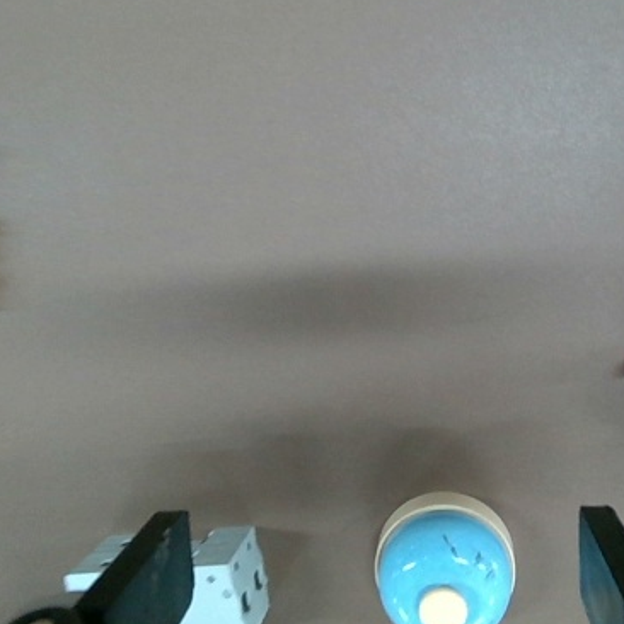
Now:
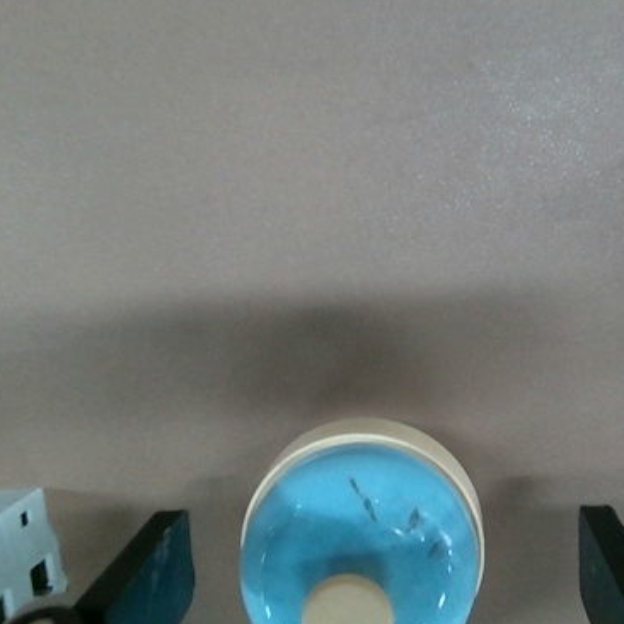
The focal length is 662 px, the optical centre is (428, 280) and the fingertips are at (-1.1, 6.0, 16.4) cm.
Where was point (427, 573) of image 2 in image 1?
[485, 586]
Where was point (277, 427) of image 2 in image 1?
[393, 495]
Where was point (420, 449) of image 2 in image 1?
[479, 514]
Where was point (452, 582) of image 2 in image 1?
[498, 590]
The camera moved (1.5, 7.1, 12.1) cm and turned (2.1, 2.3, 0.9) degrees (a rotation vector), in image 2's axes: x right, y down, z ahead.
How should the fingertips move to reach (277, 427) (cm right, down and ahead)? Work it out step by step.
In image 1: (393, 495)
Lens distortion: small
With the camera's turn undone = (393, 495) rotated by (-2.1, -2.3, -0.9) degrees = (369, 524)
Disparity in y = 524 − 427 = 97 px
Pixels from centre = 524 − 280 = 244 px
Depth = (focal length × move down − pixels from centre × move ahead) / disparity = (662 × 7.1 − 244 × 12.1) / 97 = (4700.2 − 2952.4) / 97 = 1747.8 / 97 = 18.0 cm
Right of the camera = (x − centre x) × depth / focal length = (277 − 428) × 18.0 / 662 = -4.1 cm
Down from the camera = (y − centre y) × depth / focal length = (427 − 280) × 18.0 / 662 = 4.0 cm
From the fingertips = (right, down, depth) − fingertips = (-4.1, 4.0, 18.0) − (-1.1, 6.0, 16.4) = (-3.0, -2.0, 1.6) cm
Would closing now pinch that exact spot? no
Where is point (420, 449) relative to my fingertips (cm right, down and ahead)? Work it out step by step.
In image 1: (479, 514)
Lens distortion: small
With the camera's turn undone = (479, 514) rotated by (-2.1, -2.3, -0.9) degrees = (457, 540)
Disparity in y = 540 − 449 = 91 px
Pixels from centre = 540 − 280 = 260 px
Depth = (focal length × move down − pixels from centre × move ahead) / disparity = (662 × 7.1 − 260 × 12.1) / 91 = (4700.2 − 3146) / 91 = 1554.2 / 91 = 17.1 cm
Right of the camera = (x − centre x) × depth / focal length = (420 − 428) × 17.1 / 662 = -0.2 cm
Down from the camera = (y − centre y) × depth / focal length = (449 − 280) × 17.1 / 662 = 4.4 cm
From the fingertips = (right, down, depth) − fingertips = (-0.2, 4.4, 17.1) − (-1.1, 6.0, 16.4) = (0.9, -1.6, 0.7) cm
Would closing now pinch that exact spot? maybe
